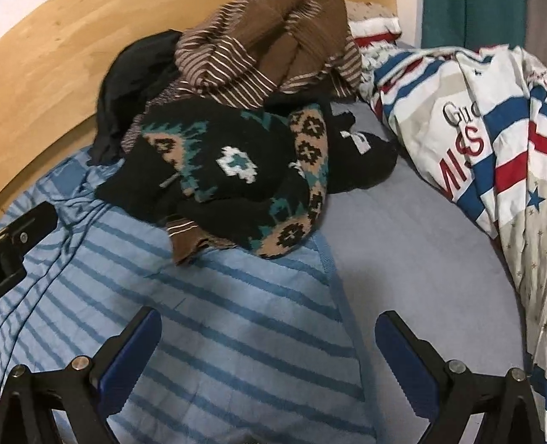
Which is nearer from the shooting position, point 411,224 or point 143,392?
point 143,392

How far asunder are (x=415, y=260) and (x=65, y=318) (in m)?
0.525

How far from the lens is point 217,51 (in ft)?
1.159

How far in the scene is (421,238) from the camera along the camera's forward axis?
0.310 m

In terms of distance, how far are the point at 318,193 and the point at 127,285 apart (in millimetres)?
293

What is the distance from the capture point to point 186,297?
12.09 inches

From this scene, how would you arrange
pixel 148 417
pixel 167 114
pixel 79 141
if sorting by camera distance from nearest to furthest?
pixel 148 417 < pixel 167 114 < pixel 79 141

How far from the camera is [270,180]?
29.4 cm

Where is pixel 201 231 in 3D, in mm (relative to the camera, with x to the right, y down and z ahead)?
(-98, 13, 342)

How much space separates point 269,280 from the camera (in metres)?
0.308

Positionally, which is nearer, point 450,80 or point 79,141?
point 450,80

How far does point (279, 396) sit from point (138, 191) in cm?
31.7

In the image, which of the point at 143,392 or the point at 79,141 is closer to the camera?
the point at 143,392

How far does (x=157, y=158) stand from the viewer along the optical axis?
310mm

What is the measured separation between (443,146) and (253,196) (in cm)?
28.8

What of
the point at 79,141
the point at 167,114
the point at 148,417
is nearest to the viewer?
the point at 148,417

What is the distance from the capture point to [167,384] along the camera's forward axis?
9.51 inches

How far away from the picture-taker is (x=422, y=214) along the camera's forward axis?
0.330 m

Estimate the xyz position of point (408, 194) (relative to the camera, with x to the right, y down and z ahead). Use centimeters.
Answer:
(20.4, -4.3, 35.3)

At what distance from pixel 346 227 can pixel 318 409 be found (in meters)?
0.229

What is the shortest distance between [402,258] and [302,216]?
5.57 inches

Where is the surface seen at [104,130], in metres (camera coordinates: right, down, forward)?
(-0.358, -0.200, 0.440)

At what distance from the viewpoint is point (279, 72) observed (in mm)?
400
